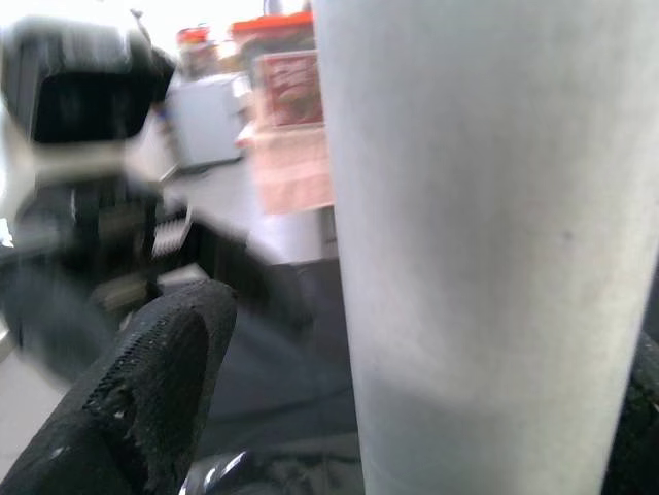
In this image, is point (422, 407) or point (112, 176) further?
point (112, 176)

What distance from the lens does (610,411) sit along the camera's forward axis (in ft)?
0.199

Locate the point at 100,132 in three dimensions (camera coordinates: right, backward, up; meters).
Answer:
(-0.081, -0.147, 0.040)

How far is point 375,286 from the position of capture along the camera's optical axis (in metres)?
0.061

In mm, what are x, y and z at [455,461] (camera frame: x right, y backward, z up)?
(19, -63, -33)

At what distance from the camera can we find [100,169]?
0.158m

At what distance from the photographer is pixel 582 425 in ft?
0.193

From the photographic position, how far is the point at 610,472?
0.066 metres

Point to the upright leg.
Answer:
[494,249]

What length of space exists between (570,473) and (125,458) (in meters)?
0.065

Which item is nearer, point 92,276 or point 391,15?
point 391,15

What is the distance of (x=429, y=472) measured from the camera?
0.067 metres

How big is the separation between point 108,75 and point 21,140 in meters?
0.041

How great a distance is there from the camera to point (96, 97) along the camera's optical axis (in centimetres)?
13.6

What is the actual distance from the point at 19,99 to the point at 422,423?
15.2 cm

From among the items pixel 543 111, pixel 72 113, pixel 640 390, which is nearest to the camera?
pixel 543 111

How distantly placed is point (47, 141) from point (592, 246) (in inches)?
6.23

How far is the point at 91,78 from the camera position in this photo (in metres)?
0.130
